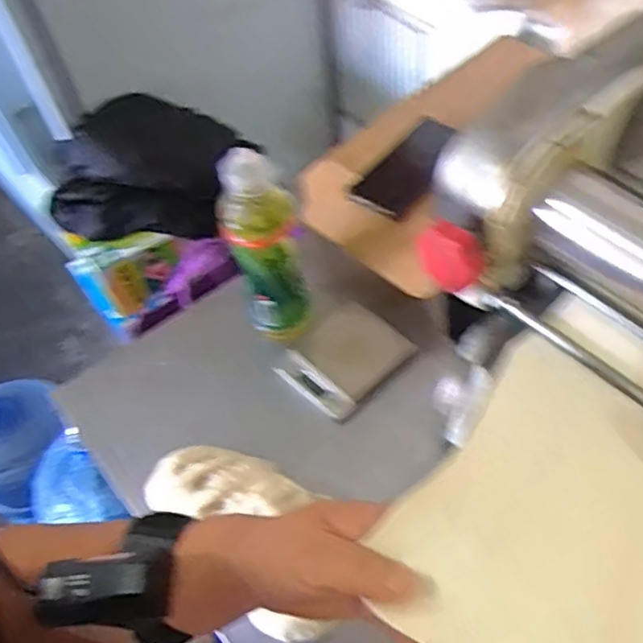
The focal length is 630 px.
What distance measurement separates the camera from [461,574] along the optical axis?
30.8 centimetres

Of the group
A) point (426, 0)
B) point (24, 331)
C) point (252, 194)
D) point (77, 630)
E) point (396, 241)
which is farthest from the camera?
point (24, 331)

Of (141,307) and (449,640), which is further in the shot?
(141,307)

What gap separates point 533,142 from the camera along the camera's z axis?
0.35 metres

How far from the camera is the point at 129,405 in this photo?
729mm

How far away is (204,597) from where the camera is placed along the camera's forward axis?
1.139 feet

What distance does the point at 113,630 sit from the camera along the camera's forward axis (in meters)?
0.34

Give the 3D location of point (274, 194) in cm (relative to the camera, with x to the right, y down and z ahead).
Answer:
(-4.2, -11.6, 59.5)

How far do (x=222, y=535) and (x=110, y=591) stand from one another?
6.5 cm

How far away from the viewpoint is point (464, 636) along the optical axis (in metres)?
0.29

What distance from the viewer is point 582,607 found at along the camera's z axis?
11.42 inches

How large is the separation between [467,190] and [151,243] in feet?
2.43

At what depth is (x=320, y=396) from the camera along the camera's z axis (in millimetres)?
674

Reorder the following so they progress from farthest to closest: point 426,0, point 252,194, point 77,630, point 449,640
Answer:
point 426,0 > point 252,194 > point 77,630 > point 449,640

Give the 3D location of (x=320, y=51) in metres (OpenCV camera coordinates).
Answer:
(0.002, -0.626, 1.512)

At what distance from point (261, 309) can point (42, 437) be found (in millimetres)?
709

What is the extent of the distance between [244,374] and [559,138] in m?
0.48

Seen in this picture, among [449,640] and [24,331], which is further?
[24,331]

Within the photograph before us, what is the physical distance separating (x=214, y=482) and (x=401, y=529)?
29.7cm

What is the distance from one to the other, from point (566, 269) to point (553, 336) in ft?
0.16

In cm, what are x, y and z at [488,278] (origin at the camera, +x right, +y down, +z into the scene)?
(11.0, -2.8, 40.7)

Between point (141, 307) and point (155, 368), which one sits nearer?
point (155, 368)

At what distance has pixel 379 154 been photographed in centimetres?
78.6
